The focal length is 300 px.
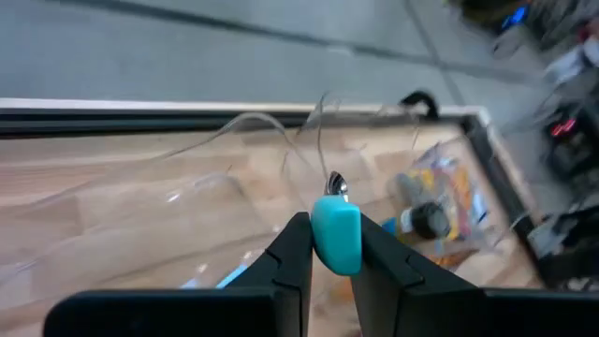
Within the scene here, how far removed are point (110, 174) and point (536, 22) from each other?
5866 millimetres

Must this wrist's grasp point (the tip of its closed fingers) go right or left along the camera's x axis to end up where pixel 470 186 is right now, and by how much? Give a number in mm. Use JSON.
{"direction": "right", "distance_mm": 263}

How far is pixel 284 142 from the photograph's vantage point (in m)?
0.42

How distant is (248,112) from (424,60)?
9.540 ft

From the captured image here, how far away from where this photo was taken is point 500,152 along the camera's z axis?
2.443 feet

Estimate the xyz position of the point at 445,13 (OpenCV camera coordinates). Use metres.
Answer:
(1.776, -1.948, 3.706)

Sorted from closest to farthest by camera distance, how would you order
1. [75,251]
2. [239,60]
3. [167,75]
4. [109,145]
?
[75,251] → [109,145] → [167,75] → [239,60]

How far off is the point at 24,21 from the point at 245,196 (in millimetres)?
1447

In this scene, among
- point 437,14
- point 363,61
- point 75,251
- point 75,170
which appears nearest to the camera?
point 75,251

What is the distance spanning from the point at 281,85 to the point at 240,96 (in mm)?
294

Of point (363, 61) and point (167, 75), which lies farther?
point (363, 61)

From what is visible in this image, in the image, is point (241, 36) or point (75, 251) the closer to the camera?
point (75, 251)

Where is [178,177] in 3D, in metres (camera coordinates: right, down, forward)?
(-0.132, 0.006, 0.323)

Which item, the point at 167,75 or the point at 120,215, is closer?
the point at 120,215

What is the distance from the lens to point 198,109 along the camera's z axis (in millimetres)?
356

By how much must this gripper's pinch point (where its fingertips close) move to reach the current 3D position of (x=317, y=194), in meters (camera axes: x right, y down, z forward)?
(0.011, 0.012, 0.302)

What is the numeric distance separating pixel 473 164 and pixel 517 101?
3.67m

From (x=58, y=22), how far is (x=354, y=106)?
4.609ft

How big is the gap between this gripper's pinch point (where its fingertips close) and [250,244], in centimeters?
24.1

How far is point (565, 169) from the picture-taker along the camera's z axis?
2993 mm

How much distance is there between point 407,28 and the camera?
9.729 feet

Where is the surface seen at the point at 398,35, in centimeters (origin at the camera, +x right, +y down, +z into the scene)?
(89.2, -126.5, 279.7)

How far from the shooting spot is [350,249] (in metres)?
0.08

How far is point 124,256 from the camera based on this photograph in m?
0.27

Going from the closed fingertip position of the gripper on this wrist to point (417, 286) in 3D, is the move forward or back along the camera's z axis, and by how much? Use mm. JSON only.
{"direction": "back", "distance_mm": 51}

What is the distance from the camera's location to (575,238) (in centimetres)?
63.8

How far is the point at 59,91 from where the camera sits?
3.718 ft
